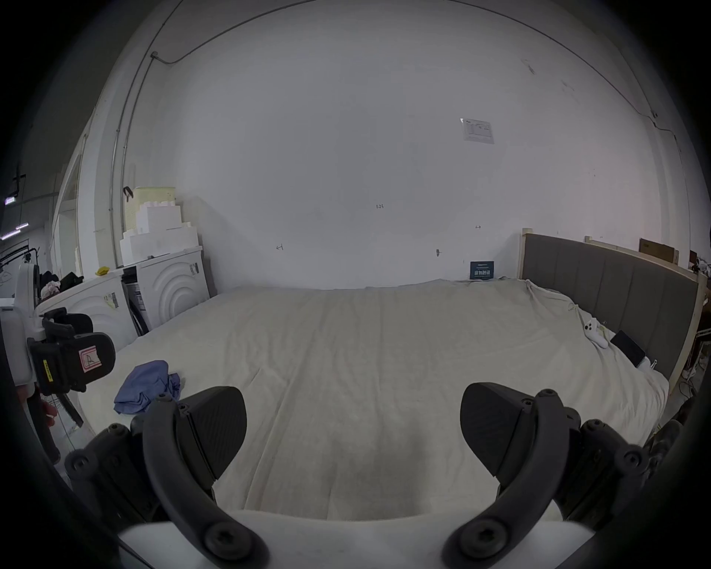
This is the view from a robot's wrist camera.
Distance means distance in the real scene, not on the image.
Q: What distance separates the spot at pixel (396, 226) from the spot at pixel (409, 357)? Reply in plain English.
A: Roughly 850 millimetres.
Q: Could you estimate how far the spot at pixel (409, 357) is from the camera? Reply in plain English.
A: It's 551 millimetres away.
Q: Report the depth value at the spot at pixel (343, 419). Reply in plain English.
A: The spot at pixel (343, 419) sits about 369 millimetres away.
Q: The spot at pixel (342, 241) — depth? Reply in plain English.
A: 1250 millimetres from the camera.
Q: Range to the spot at pixel (396, 226)? Reply in plain English.
A: It's about 1198 millimetres away.
Q: Which is closer: the spot at pixel (254, 279), the spot at pixel (376, 185)? Reply in plain English.
A: The spot at pixel (376, 185), I think.
Q: What's the depth to the spot at pixel (193, 226)? Reply in plain English.
A: Maybe 1312 millimetres.
